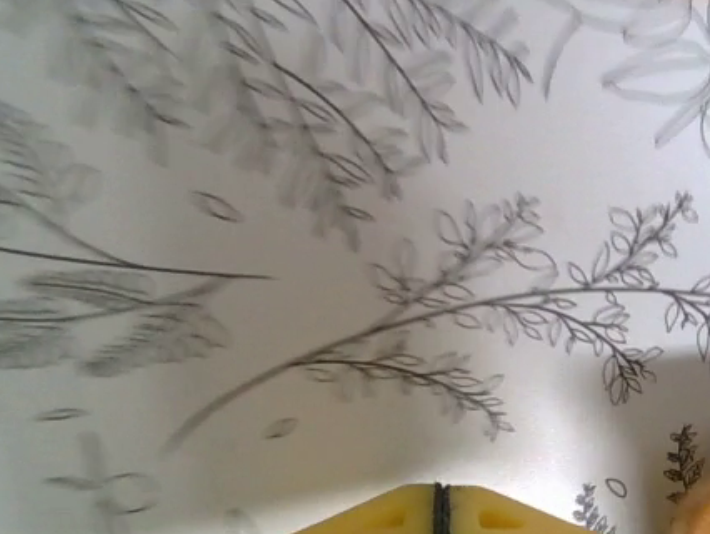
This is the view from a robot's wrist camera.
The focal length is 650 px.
Measured from the camera, the surface at (465, 0) is 8.9 centimetres away.
The direct distance between the surface at (220, 533) and the surface at (657, 408) works out to 7.4 centimetres.
The estimated depth of the surface at (402, 282) from the camera is 9.6 centimetres.
Along the camera's viewing axis, the surface at (87, 85) is 8.7 centimetres out.
distance from the surface at (45, 32) to the surface at (275, 516) is roughly 7.4 centimetres
The straight-line distance between the surface at (465, 0) and the surface at (402, 282) is 4.0 centimetres.
